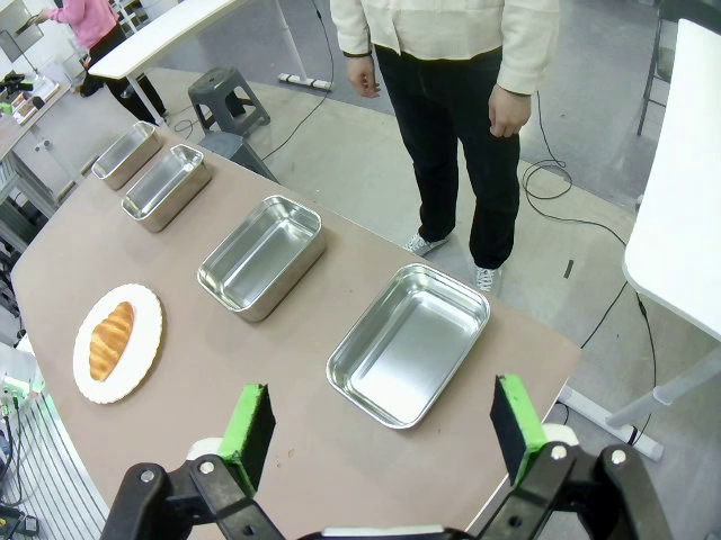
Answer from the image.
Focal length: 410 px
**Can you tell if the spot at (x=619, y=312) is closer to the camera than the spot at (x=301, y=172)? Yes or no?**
yes

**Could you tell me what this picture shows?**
Black gripper jaws with green tips reach over a brown table holding metal pans and a pastry on a plate, while someone in a cream top and dark trousers stands on the far side.

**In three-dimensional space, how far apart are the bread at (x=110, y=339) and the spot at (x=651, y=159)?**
2.27 metres

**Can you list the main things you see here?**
There are four metal trays, a croissant on a white plate, a brown table, grey stools, white tables, cables on the floor, a standing person and a pair of black and green gripper fingers.

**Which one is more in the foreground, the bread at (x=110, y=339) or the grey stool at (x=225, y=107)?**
the bread

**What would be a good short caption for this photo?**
Robot gripper over a food table

